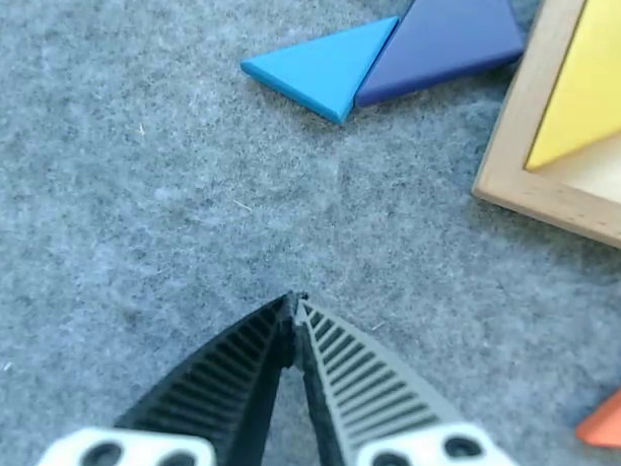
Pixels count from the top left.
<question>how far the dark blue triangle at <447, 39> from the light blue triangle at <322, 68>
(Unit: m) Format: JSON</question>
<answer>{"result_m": 0.035}</answer>
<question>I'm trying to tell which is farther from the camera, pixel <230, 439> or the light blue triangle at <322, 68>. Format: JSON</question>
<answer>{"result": "light blue triangle at <322, 68>"}</answer>
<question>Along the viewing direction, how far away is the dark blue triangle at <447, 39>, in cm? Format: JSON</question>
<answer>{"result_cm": 12.4}</answer>
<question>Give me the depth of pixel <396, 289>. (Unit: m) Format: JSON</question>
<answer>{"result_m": 0.129}</answer>
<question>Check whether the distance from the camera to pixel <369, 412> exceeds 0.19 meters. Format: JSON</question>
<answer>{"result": false}</answer>
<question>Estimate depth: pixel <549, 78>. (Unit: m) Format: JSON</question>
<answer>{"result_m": 0.116}</answer>
